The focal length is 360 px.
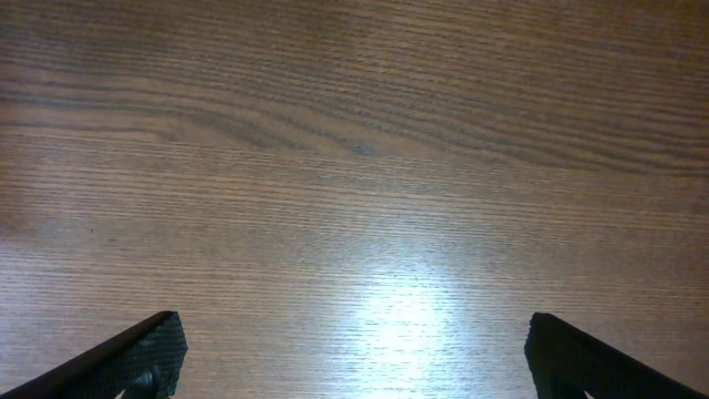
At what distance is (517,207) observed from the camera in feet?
0.680

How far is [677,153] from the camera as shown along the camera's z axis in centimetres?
21.0

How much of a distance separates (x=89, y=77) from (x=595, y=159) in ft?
0.871

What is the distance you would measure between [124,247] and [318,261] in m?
0.101

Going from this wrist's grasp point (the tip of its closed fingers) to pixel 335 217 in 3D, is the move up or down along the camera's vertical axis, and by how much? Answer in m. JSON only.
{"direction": "up", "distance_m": 0.024}

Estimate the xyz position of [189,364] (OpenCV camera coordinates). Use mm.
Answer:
(-94, 97, 208)

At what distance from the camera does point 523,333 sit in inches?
9.10

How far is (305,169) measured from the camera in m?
0.186

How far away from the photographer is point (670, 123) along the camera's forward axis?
205mm

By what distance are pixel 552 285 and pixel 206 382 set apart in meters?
0.220

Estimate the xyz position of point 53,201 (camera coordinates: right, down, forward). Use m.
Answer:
(-0.146, 0.002, 0.175)

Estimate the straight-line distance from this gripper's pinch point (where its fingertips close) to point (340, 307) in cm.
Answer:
11.9

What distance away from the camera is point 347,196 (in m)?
0.193

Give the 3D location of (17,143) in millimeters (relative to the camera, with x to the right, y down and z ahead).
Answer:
(-156, -25, 166)

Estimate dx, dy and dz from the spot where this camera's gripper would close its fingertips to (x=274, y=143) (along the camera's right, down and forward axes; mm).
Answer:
(-39, -62, 86)

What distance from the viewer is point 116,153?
17.2 centimetres

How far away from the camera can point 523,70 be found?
0.612 feet

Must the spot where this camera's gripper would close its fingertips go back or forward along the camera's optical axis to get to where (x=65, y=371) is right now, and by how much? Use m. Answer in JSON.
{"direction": "back", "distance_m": 0.033}

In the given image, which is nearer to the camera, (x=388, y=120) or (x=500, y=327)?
(x=388, y=120)

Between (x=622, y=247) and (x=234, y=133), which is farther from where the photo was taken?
(x=622, y=247)

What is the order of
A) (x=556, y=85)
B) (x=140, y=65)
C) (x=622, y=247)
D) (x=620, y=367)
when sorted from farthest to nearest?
(x=622, y=247)
(x=556, y=85)
(x=140, y=65)
(x=620, y=367)

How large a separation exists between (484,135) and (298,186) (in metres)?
0.103

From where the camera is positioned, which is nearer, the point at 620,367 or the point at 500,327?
the point at 620,367

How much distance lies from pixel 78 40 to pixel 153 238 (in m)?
0.097

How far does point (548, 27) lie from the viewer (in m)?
0.182

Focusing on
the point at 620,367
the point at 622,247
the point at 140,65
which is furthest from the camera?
the point at 622,247

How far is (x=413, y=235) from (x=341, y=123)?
0.075 meters
